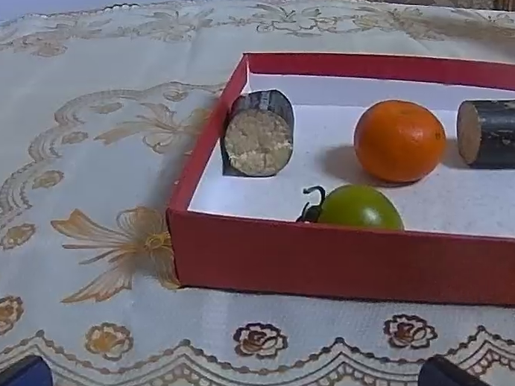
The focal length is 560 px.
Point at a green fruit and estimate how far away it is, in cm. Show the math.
Position in the image: (364, 207)
Edges: (322, 202), (396, 209)
Apparent size = sqrt((396 - 322)^2 + (209 - 202)^2) = 74 px
Actual size: about 2.8 cm
Distance from the camera = focal length * actual size / apparent size = 560 * 2.8 / 74 = 21.2 cm
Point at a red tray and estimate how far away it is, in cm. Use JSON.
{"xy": [472, 244], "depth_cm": 17.4}
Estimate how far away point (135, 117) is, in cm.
34.9
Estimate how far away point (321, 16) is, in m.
0.56
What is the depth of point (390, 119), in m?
0.25
